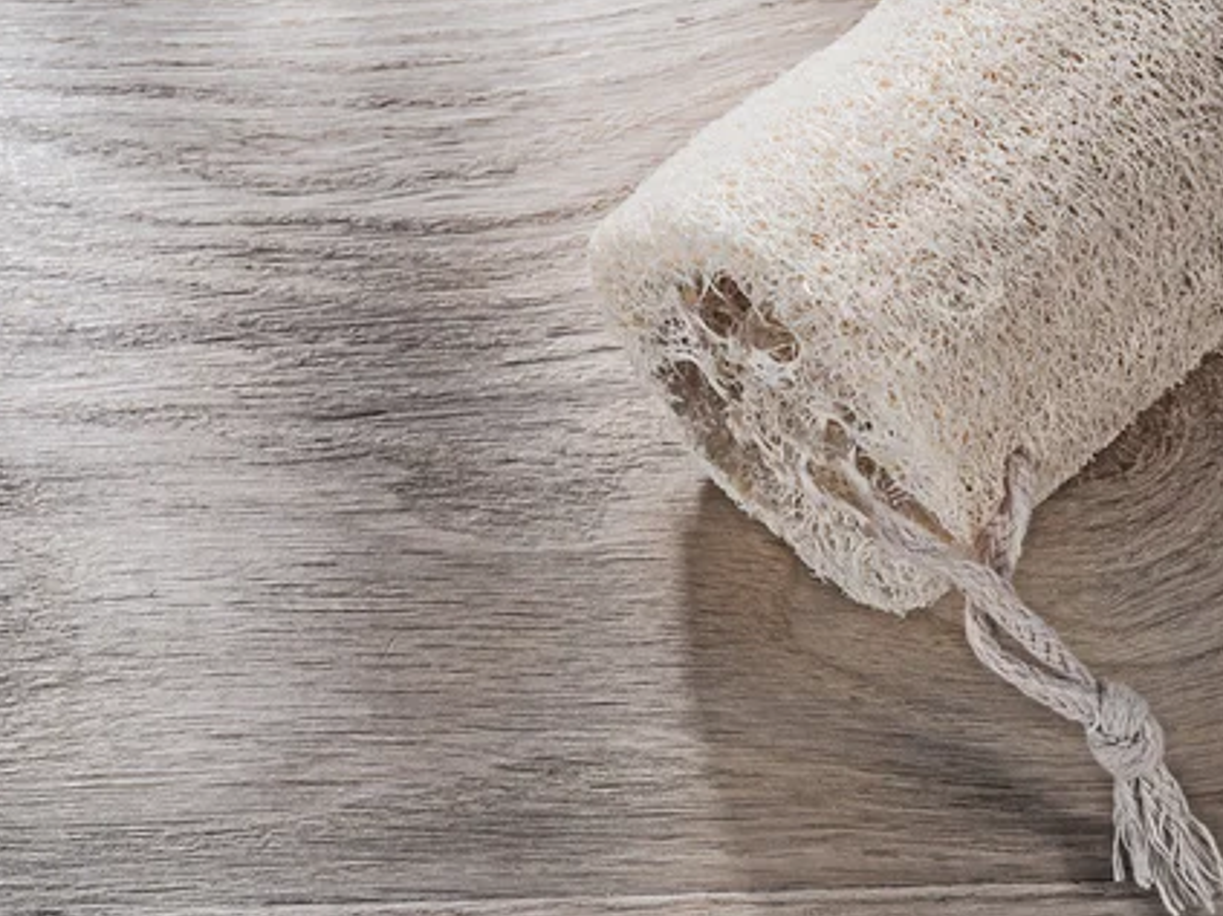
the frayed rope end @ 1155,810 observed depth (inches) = 20
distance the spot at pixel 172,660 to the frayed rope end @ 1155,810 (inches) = 7
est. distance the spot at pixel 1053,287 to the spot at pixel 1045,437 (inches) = 1
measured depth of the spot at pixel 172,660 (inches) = 21
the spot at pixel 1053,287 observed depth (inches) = 19
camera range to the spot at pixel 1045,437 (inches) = 19
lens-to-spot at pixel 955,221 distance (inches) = 19
